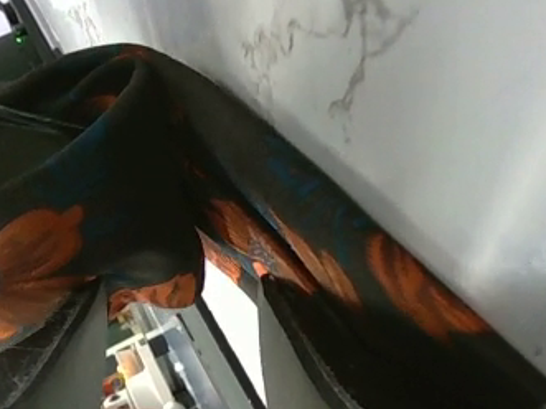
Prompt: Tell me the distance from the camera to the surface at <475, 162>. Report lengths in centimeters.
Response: 6.6 cm.

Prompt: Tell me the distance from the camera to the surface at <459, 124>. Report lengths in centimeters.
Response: 6.5 cm.

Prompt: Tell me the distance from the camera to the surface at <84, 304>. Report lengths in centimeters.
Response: 12.4 cm.

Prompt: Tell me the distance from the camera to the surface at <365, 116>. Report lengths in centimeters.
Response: 8.2 cm.

